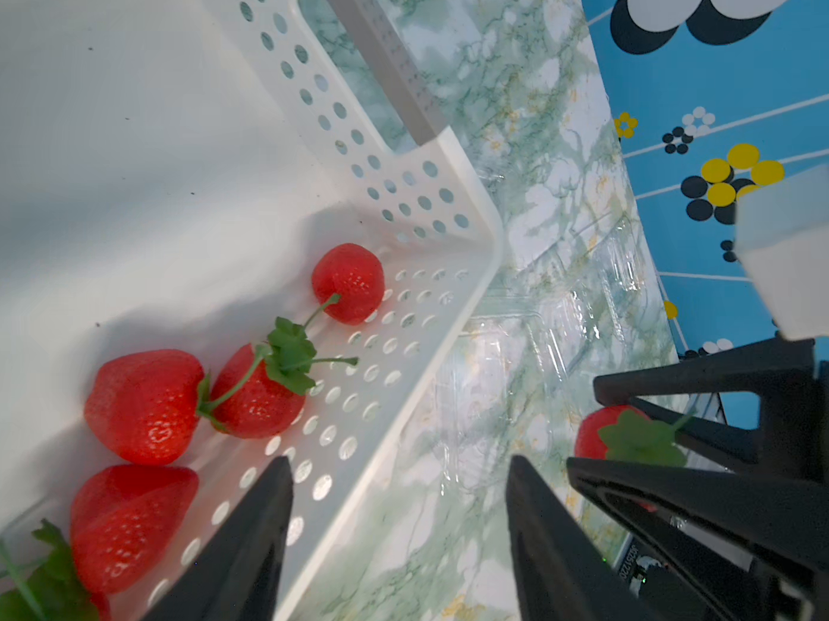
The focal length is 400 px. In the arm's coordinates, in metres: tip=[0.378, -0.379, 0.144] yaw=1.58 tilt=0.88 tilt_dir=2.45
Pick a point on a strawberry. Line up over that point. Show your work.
Strawberry: pixel (141, 415)
Going straight down, the gripper lands at: (255, 412)
Error right in the picture ≈ -0.041 m
Error up in the picture ≈ 0.002 m
Picture right, in the arm's axes = (cos(yaw), sin(yaw)) = (cos(1.58), sin(1.58)) = (-0.009, 1.000)
Picture up, in the arm's axes = (-sin(yaw), cos(yaw)) = (-1.000, -0.009)
Move = error right × picture right + error up × picture up = -0.041 × (-0.009, 1.000) + 0.002 × (-1.000, -0.009) = (-0.002, -0.041) m
New position = tip + move = (0.378, -0.379) + (-0.002, -0.041) = (0.376, -0.420) m
Length of the move = √((-0.002)² + (-0.041)²) = 0.041 m
Lined up already (within 0.02 m)? 0.041 ≥ 0.02, so no
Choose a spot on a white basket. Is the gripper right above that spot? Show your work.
White basket: pixel (125, 197)
Going straight down, the gripper lands at: (255, 412)
Error right in the picture ≈ -0.051 m
Error up in the picture ≈ 0.084 m
Picture right, in the arm's axes = (cos(yaw), sin(yaw)) = (cos(1.58), sin(1.58)) = (-0.009, 1.000)
Picture up, in the arm's axes = (-sin(yaw), cos(yaw)) = (-1.000, -0.009)
Move = error right × picture right + error up × picture up = -0.051 × (-0.009, 1.000) + 0.084 × (-1.000, -0.009) = (-0.084, -0.052) m
New position = tip + move = (0.378, -0.379) + (-0.084, -0.052) = (0.294, -0.431) m
Length of the move = √((-0.084)² + (-0.052)²) = 0.099 m
Lined up (within 0.02 m)? 0.099 ≥ 0.02, so no
